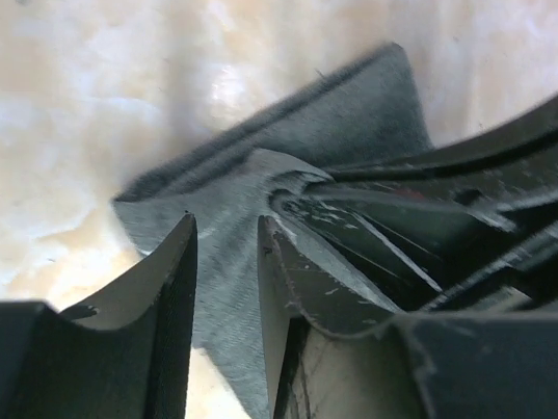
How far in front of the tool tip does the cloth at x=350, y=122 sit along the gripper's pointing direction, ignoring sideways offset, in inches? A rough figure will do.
approx. 3 inches
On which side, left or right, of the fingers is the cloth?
right
